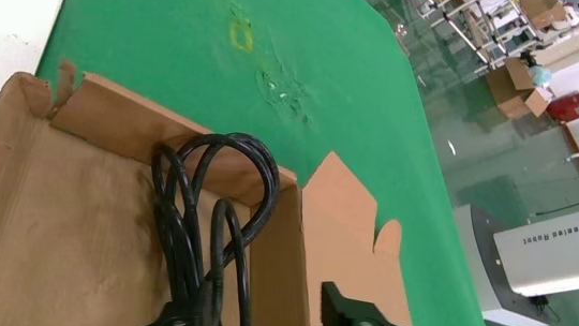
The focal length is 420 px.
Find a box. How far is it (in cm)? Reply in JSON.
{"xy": [517, 97], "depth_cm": 466.2}
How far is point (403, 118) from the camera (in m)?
0.658
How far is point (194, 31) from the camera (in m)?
0.407
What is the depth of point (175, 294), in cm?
25.0
